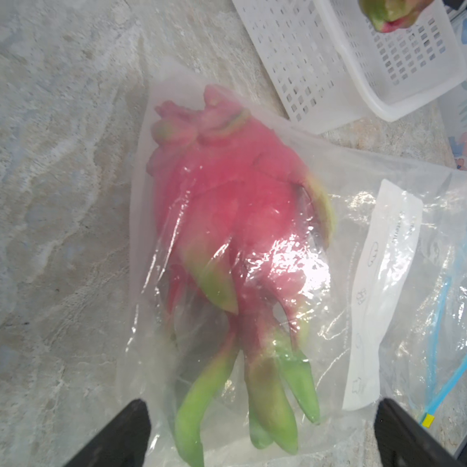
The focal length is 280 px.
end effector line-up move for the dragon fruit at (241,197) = Left: 12 millimetres, up: 49 millimetres.
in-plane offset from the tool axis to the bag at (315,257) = Right: 28 millimetres, up: 16 millimetres.
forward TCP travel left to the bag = 74 millimetres.
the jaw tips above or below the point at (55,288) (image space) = Below.
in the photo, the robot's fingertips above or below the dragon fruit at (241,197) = Below.
